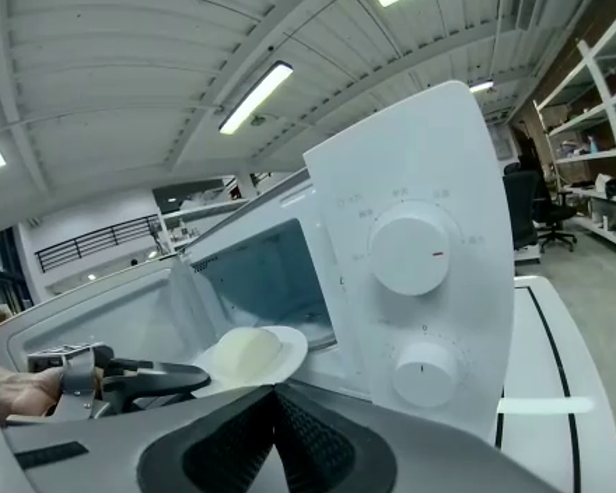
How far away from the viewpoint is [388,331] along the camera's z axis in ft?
0.412

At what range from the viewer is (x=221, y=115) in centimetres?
244.8

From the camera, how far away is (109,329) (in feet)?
0.727

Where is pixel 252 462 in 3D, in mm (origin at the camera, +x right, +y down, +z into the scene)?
(-22, 99, 65)

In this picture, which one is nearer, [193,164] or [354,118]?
[193,164]

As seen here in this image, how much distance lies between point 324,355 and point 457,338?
0.187 m

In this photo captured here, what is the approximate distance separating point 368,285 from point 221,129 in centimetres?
292.0

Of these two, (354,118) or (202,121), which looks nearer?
(202,121)

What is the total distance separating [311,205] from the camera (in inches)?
6.98

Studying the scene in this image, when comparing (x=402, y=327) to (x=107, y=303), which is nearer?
(x=402, y=327)

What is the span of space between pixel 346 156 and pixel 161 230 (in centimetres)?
310.2

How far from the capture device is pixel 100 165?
2024 millimetres

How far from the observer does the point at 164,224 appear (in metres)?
2.450

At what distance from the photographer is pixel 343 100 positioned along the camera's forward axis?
10.361ft

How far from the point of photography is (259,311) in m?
0.467

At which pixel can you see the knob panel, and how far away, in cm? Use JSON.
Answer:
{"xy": [455, 157], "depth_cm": 8.6}

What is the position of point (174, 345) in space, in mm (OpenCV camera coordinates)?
(-238, 173, 304)

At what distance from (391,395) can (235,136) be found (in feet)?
12.489
